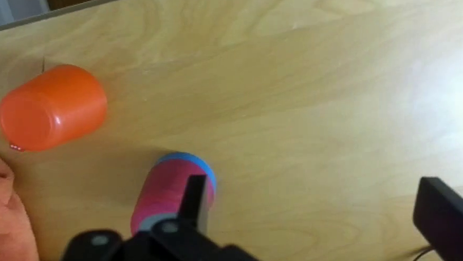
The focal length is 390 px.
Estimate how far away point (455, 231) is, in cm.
13.1
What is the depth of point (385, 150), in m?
0.41
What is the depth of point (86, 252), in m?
0.10
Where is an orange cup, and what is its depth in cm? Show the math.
Pixel: (53, 109)
Endpoints: (4, 133), (100, 85)
Size in the image = √((100 - 4)² + (133 - 85)²) = 107 px
True size ≈ 10.1 cm
Depth = focal length · true size / size in the image = 390 · 10.1 / 107 = 36.8 cm
